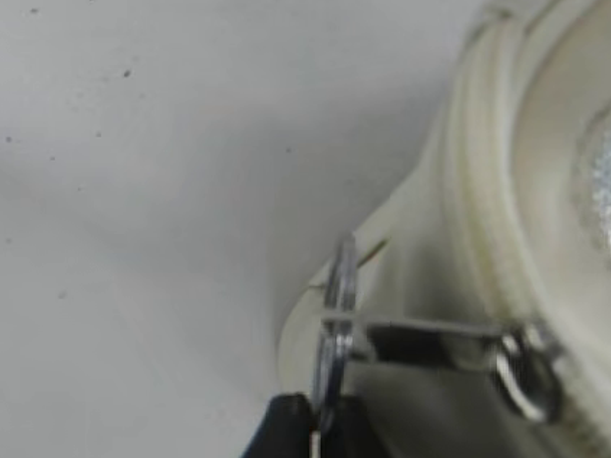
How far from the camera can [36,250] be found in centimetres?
21.2

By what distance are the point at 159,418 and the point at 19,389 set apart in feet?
0.13

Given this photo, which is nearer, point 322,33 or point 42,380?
point 42,380

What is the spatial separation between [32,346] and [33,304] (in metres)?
0.01

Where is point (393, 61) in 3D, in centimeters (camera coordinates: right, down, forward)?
(3.2, -6.0, 25.9)

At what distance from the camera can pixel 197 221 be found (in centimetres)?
22.4

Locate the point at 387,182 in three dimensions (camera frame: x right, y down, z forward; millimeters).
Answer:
(28, -16, 242)

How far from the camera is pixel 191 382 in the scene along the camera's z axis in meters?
0.21

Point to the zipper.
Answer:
(525, 372)

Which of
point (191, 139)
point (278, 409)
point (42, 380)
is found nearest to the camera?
point (278, 409)

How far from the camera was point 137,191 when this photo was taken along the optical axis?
0.736ft

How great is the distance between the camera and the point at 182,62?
24.3 cm

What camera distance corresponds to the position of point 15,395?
19.7 cm

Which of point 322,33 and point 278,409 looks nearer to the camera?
point 278,409

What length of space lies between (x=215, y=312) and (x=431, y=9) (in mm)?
141

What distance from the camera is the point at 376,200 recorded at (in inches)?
9.39

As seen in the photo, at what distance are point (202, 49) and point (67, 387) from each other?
12.0 cm

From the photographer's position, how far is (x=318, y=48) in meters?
0.26
